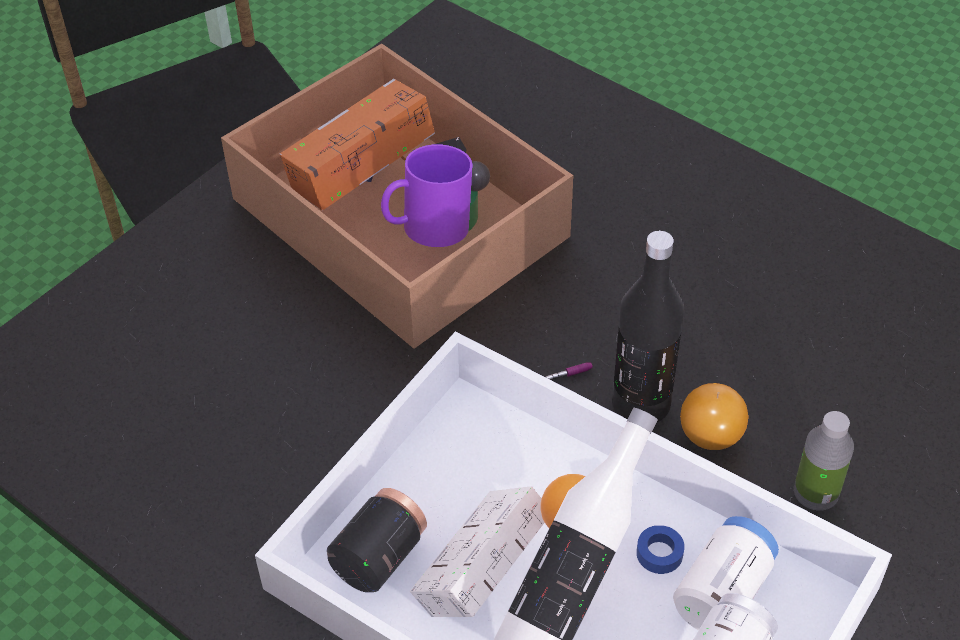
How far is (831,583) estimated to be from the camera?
5.554 feet

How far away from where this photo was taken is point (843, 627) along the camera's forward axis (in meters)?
1.57

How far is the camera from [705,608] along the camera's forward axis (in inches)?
63.30

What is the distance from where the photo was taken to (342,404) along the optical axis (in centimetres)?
187.9

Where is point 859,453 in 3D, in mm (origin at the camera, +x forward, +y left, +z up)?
(1817, -476, -168)

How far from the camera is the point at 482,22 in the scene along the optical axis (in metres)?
2.40

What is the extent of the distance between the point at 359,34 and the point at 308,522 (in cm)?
237.8

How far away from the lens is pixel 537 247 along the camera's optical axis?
2.02 meters

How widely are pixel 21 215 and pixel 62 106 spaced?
391 millimetres

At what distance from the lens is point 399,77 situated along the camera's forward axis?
7.131 feet

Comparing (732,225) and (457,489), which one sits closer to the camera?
(457,489)

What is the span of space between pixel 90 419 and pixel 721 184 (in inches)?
37.72

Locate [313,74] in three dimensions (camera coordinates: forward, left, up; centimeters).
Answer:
(374.8, 43.1, 63.6)

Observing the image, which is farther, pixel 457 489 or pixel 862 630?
pixel 457 489

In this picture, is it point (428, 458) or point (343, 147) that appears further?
point (343, 147)

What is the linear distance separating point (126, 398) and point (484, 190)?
0.60 m

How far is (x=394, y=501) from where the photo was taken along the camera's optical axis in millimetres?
1689

